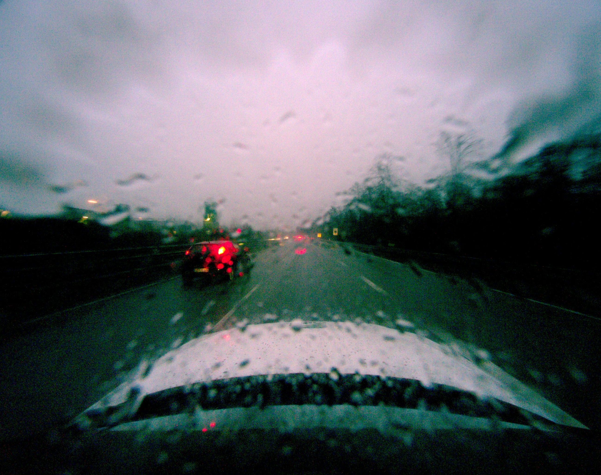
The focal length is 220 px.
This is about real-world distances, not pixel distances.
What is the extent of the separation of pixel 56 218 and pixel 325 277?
83.8 feet

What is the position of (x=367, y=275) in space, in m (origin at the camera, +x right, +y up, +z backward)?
(2.44, -1.52, -8.74)

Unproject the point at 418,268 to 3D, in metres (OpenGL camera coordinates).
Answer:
(5.62, -1.57, -11.06)

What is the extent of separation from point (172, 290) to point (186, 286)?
0.35m

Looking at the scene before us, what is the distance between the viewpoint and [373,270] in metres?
10.1

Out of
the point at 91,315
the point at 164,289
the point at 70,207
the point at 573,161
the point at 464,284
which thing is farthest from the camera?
the point at 573,161

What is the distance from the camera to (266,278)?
8.43 m

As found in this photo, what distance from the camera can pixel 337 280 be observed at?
7796 millimetres

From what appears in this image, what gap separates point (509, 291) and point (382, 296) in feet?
12.4

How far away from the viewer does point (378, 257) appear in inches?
687

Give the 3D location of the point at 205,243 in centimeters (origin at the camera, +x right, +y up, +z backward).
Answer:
(-287, -21, -652)

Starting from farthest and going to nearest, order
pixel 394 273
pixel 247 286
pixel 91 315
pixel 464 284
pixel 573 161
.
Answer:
pixel 573 161 > pixel 394 273 > pixel 464 284 > pixel 247 286 > pixel 91 315

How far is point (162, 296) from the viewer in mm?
5824

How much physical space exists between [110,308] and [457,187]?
49640 millimetres

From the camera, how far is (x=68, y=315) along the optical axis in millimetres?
4252

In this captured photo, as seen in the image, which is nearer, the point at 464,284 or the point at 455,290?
the point at 455,290

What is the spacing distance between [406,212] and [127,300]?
103 feet

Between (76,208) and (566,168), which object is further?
(566,168)

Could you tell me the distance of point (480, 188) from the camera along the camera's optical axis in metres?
20.0

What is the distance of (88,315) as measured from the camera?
14.6ft

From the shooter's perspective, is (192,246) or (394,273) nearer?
(192,246)

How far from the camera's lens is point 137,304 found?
17.5ft

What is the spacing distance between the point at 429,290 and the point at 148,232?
1302 inches
